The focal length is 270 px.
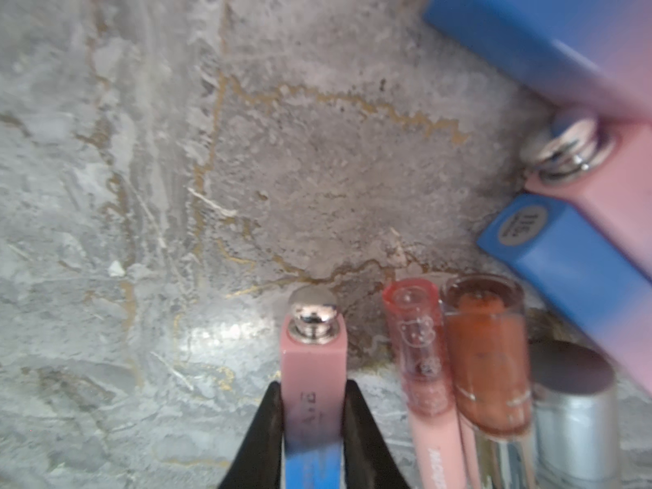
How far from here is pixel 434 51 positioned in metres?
0.076

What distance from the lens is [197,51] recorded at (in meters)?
0.077

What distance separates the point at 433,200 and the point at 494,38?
40 mm

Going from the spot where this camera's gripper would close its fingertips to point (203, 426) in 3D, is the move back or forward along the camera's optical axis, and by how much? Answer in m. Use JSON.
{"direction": "forward", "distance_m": 0.024}

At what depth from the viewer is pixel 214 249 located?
0.095 m

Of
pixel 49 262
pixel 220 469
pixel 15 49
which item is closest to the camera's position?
pixel 15 49

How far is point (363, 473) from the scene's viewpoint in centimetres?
6.1

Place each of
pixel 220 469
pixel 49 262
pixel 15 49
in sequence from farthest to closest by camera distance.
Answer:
pixel 220 469
pixel 49 262
pixel 15 49

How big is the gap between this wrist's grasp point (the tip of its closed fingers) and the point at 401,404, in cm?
4.1

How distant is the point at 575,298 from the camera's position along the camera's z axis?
0.079 m

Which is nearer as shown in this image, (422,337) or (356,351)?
(422,337)

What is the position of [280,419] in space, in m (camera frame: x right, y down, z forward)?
(-0.014, 0.048, 0.080)

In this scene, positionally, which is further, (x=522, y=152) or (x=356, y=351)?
(x=356, y=351)

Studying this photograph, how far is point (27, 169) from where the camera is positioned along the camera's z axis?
8.8 centimetres

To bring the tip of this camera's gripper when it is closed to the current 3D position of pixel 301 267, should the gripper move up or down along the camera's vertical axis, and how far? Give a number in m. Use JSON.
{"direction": "up", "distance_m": 0.042}

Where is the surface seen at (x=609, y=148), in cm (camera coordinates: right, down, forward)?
(6.7, -2.1, 6.8)

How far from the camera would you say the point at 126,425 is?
0.121m

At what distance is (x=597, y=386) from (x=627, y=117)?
76 mm

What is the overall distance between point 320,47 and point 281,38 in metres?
0.011

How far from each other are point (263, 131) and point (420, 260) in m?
0.065

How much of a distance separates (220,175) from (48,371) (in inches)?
4.50

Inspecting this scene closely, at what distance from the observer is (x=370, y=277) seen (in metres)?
0.097

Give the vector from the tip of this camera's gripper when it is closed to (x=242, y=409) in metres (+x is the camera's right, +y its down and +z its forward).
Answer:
(-0.032, 0.016, 0.021)

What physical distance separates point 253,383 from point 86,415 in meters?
0.081

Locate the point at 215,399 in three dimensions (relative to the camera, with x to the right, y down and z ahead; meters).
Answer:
(-0.047, 0.062, 0.115)

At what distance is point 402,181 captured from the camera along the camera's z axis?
0.087 m

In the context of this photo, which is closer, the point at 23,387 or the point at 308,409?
the point at 308,409
